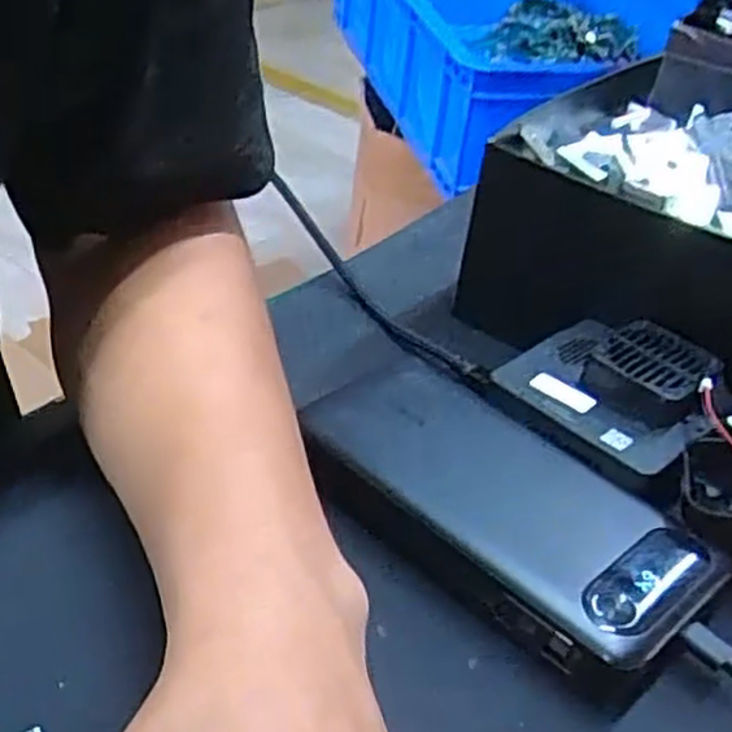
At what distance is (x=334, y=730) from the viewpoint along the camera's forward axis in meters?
0.185

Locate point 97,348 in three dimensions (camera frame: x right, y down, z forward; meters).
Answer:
(-0.095, -0.004, 0.304)

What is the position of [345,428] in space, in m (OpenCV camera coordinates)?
(-0.009, 0.028, 0.340)

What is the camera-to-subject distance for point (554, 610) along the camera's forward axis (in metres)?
0.271

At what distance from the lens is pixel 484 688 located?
266mm

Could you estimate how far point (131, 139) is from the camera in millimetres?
289

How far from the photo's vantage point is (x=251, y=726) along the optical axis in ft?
0.582

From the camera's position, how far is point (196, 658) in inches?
7.66

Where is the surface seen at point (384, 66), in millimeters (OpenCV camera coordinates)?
(18, -367, 1215)

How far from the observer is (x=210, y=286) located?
1.013 feet

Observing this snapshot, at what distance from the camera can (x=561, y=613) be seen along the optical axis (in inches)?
10.58

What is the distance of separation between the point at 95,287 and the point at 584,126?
283mm

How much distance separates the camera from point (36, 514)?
296 mm
